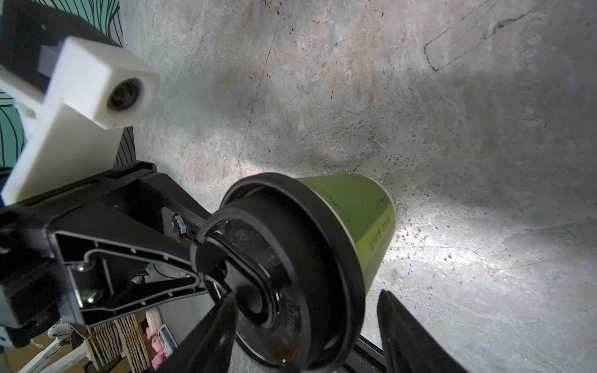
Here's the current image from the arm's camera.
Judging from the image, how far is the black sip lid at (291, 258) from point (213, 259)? 1.9 inches.
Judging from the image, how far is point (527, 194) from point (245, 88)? 10.4 inches.
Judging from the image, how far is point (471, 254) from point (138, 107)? 8.8 inches.
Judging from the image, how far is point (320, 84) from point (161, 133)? 15.1 inches.
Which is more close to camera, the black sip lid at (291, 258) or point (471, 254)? The black sip lid at (291, 258).
